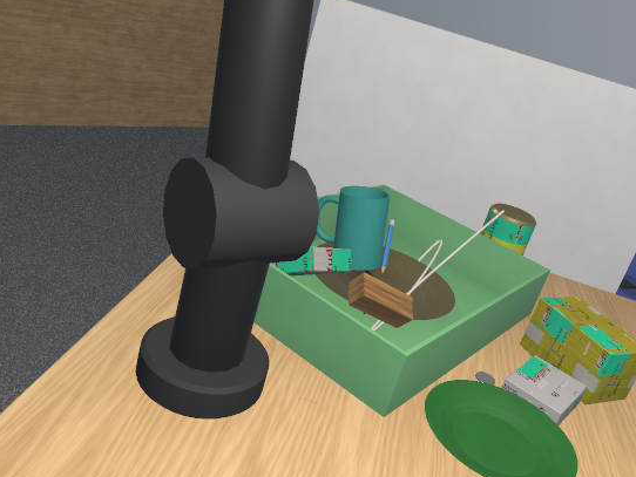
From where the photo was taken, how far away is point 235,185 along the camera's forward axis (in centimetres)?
53.0

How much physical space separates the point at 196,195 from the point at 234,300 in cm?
10.1

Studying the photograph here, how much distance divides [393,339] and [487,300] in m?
0.231

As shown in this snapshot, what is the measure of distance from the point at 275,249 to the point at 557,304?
453 millimetres

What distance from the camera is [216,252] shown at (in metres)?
0.530

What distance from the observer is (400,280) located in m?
0.948

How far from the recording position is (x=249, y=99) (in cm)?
52.0

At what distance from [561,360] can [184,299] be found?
486mm

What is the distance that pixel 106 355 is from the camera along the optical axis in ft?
2.122

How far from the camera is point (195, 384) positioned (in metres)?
0.587

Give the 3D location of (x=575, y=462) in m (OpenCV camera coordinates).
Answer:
(0.252, 0.219, 0.657)

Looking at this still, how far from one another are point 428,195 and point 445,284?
18.89 inches

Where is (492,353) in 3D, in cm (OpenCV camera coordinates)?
(22.0, 14.5, 84.5)

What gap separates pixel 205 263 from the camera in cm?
53.7

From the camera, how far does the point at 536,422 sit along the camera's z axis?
71.0 centimetres

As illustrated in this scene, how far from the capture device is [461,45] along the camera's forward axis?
4.198 ft

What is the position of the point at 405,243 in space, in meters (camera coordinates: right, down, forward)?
(0.142, 0.007, 1.087)
